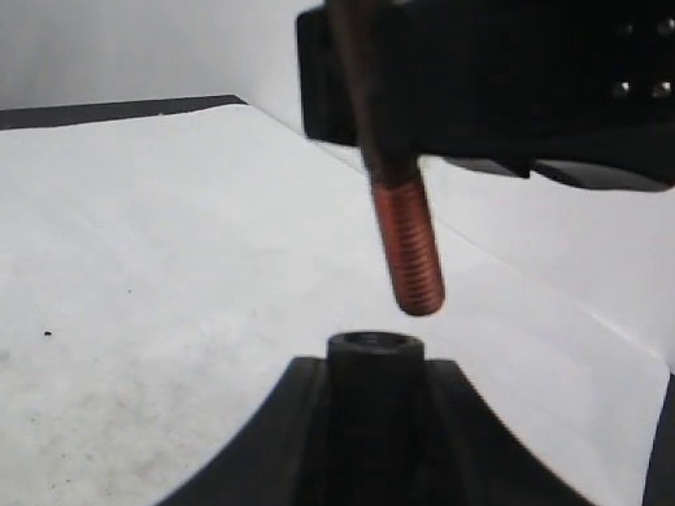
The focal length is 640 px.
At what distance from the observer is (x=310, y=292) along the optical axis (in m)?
0.537

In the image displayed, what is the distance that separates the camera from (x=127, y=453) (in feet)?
1.149

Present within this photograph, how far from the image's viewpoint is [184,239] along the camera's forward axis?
53.6 cm

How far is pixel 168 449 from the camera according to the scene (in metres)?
0.361

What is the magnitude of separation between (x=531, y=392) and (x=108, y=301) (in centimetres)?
33.7

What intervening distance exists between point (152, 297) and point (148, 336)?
0.138 feet

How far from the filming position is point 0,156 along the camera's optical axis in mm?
539

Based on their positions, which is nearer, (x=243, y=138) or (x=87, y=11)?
(x=243, y=138)

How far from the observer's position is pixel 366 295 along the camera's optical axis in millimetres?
564

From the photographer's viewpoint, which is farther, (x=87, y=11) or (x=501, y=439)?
(x=87, y=11)

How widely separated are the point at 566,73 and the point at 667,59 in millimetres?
17

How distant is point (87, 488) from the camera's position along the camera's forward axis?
326mm

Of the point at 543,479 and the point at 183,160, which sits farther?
the point at 183,160

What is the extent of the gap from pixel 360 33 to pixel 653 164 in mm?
60

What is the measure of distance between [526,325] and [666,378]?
157mm

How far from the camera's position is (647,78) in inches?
4.11

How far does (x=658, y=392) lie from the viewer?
608 millimetres

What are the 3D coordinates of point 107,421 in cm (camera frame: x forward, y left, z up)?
(36.3, 12.6, -9.2)

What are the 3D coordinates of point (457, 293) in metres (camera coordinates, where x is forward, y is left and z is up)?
(0.626, -0.118, -0.040)

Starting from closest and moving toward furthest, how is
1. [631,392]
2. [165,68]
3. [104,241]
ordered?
[104,241]
[631,392]
[165,68]

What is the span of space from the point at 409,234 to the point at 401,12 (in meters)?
0.039

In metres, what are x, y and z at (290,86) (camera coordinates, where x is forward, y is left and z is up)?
(0.814, 0.060, 0.213)

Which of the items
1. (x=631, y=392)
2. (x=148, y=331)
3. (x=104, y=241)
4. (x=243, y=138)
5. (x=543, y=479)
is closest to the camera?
(x=543, y=479)
